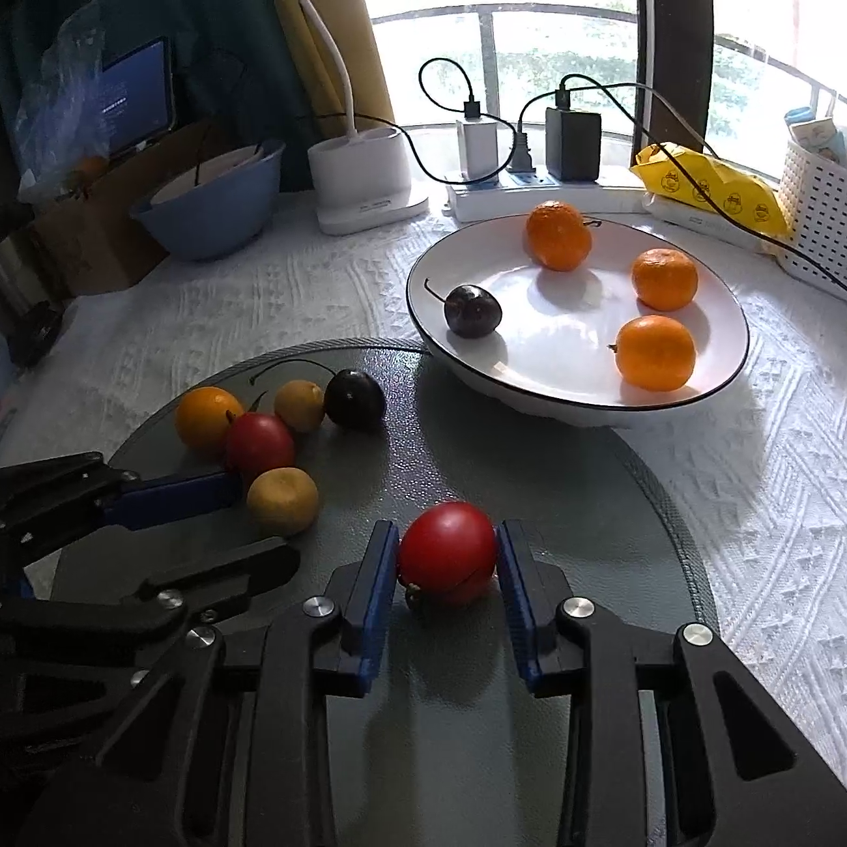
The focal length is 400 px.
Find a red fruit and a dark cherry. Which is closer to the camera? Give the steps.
Red fruit: at (447, 554), depth ≈ 10.8 cm
Dark cherry: at (473, 311), depth ≈ 18.3 cm
Depths: 10.8 < 18.3
Answer: red fruit
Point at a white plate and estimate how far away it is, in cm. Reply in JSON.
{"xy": [719, 380], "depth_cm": 13.5}
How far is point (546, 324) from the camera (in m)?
0.198
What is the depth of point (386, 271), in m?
0.262
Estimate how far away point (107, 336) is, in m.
0.266
